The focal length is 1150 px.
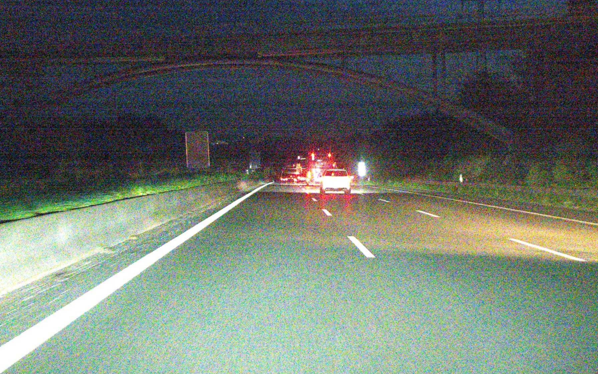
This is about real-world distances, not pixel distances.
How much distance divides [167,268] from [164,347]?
7385 millimetres

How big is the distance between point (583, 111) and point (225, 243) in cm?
4811

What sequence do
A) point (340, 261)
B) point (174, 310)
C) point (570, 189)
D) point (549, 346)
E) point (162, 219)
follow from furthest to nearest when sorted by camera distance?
point (570, 189) > point (162, 219) > point (340, 261) > point (174, 310) > point (549, 346)

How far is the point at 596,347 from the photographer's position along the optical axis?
392 inches

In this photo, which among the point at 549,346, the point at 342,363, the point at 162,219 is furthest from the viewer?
the point at 162,219

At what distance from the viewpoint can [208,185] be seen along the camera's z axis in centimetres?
4601

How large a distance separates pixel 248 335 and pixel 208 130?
55.4 meters

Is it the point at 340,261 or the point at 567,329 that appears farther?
the point at 340,261

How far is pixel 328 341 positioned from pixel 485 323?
80.4 inches

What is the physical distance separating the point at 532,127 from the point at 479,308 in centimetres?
6598

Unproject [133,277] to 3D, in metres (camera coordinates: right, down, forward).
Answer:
(-2.25, 1.23, 15.59)

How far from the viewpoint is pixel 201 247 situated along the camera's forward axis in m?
21.6

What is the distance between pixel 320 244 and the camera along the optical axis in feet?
74.2

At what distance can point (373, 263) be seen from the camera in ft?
60.2

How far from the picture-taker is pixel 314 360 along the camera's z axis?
904cm

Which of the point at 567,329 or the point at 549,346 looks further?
the point at 567,329

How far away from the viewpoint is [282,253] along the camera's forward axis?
19916mm

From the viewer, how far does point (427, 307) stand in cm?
1252

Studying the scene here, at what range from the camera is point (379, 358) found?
9.21 m

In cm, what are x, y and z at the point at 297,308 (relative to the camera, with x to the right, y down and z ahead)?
(-2, 130, 1235)

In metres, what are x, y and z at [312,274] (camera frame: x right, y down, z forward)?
(0.20, 1.23, 16.38)

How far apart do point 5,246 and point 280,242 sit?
387 inches

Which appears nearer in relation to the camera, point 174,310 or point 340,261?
point 174,310
